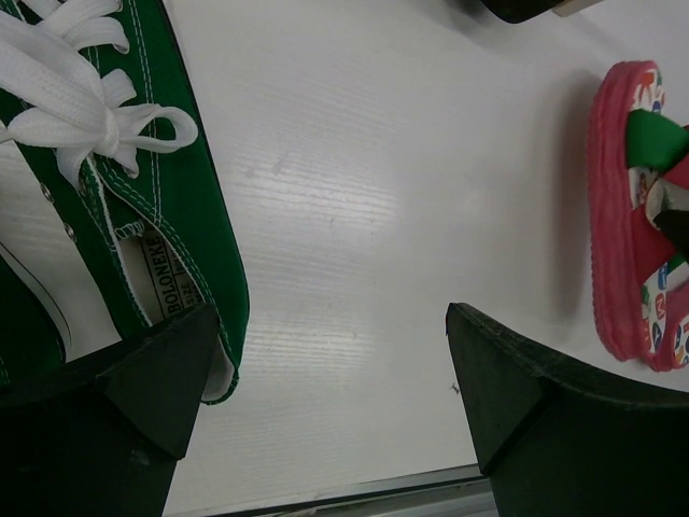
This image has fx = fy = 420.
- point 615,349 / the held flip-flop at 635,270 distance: 0.07m
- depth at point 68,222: 0.17m
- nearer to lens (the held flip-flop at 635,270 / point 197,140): point 197,140
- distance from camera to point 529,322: 0.39m
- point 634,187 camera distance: 0.32m
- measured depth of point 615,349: 0.35m
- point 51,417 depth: 0.07m
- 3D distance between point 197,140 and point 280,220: 0.07m
